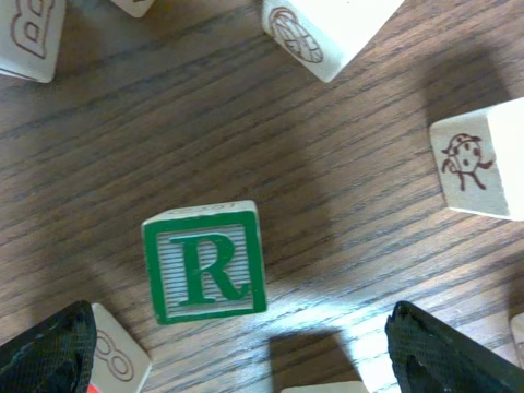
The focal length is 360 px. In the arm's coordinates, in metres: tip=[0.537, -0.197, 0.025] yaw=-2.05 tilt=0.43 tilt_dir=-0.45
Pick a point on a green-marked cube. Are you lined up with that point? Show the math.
Green-marked cube: pixel (203, 247)
Where the gripper would land: (234, 322)
Offset right in the image ≈ -0.007 m
Offset up in the image ≈ 0.021 m
Image right, in the arm's axes = (cos(yaw), sin(yaw)) = (cos(-2.05), sin(-2.05)) = (-0.461, -0.887)
Image up, in the arm's axes = (-sin(yaw), cos(yaw)) = (0.887, -0.461)
Move = offset right · image right + offset up · image up = -0.007 · (-0.461, -0.887) + 0.021 · (0.887, -0.461) = (0.022, -0.003) m
Target = tip + move = (0.537, -0.197) + (0.022, -0.003) = (0.559, -0.200) m
Distance to move = √(0.022² + (-0.003)²) = 0.022 m
Lined up (within 0.02 m)? 0.022 ≥ 0.02, so no
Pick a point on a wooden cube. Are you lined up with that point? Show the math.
Wooden cube: pixel (509, 147)
Where the gripper would land: (234, 322)
Offset right in the image ≈ 0.069 m
Offset up in the image ≈ 0.047 m
Image right, in the arm's axes = (cos(yaw), sin(yaw)) = (cos(-2.05), sin(-2.05)) = (-0.461, -0.887)
Image up, in the arm's axes = (-sin(yaw), cos(yaw)) = (0.887, -0.461)
Move = offset right · image right + offset up · image up = 0.069 · (-0.461, -0.887) + 0.047 · (0.887, -0.461) = (0.010, -0.083) m
Target = tip + move = (0.537, -0.197) + (0.010, -0.083) = (0.547, -0.280) m
Distance to move = √(0.010² + (-0.083)²) = 0.084 m
Lined up (within 0.02 m)? 0.084 ≥ 0.02, so no
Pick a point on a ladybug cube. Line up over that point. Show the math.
Ladybug cube: pixel (324, 31)
Where the gripper would land: (234, 322)
Offset right in the image ≈ 0.023 m
Offset up in the image ≈ 0.075 m
Image right, in the arm's axes = (cos(yaw), sin(yaw)) = (cos(-2.05), sin(-2.05)) = (-0.461, -0.887)
Image up, in the arm's axes = (-sin(yaw), cos(yaw)) = (0.887, -0.461)
Move = offset right · image right + offset up · image up = 0.023 · (-0.461, -0.887) + 0.075 · (0.887, -0.461) = (0.056, -0.055) m
Target = tip + move = (0.537, -0.197) + (0.056, -0.055) = (0.593, -0.252) m
Distance to move = √(0.056² + (-0.055)²) = 0.078 m
Lined up before the move (within 0.02 m)? 0.078 ≥ 0.02, so no
